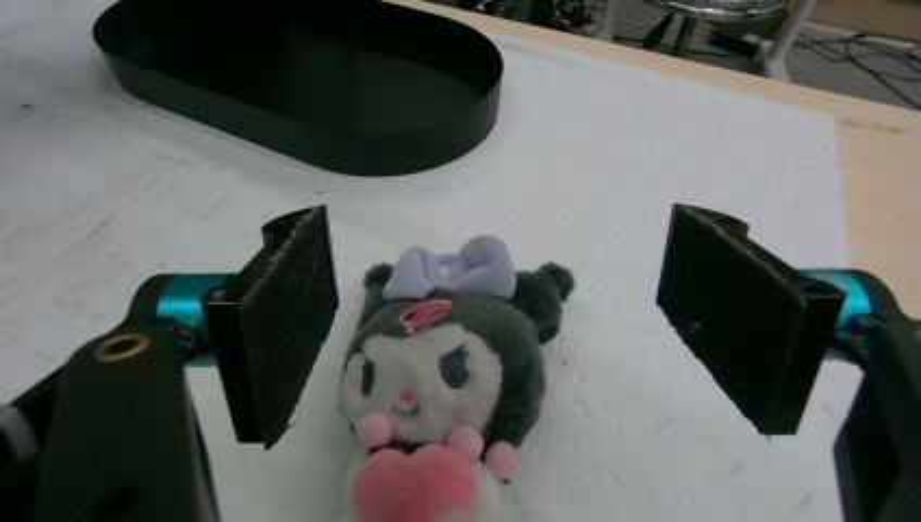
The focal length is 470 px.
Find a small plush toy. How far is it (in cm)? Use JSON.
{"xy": [442, 377], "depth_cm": 13.6}
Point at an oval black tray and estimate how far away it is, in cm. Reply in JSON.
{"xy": [357, 90], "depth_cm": 32.9}
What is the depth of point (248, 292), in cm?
7.2
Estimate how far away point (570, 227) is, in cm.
24.7
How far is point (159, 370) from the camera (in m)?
0.06
